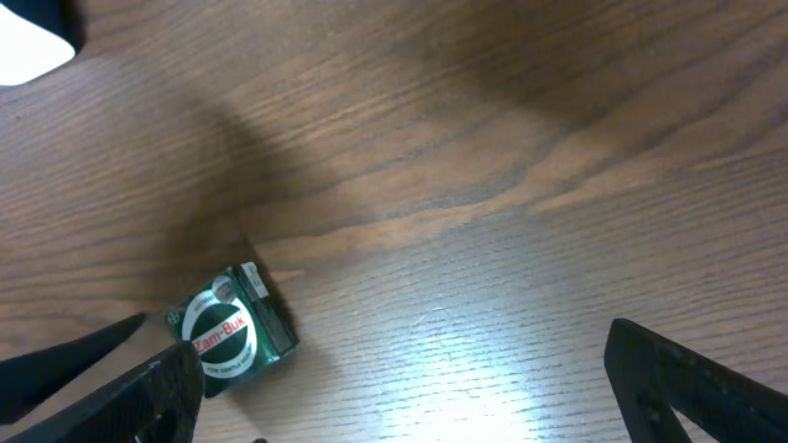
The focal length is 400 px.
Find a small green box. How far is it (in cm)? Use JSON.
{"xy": [228, 319], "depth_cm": 24.1}
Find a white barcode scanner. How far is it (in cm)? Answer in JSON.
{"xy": [40, 30], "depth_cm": 26.7}
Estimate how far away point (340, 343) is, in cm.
24.7
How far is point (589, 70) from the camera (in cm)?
19.8
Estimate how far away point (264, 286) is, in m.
0.255
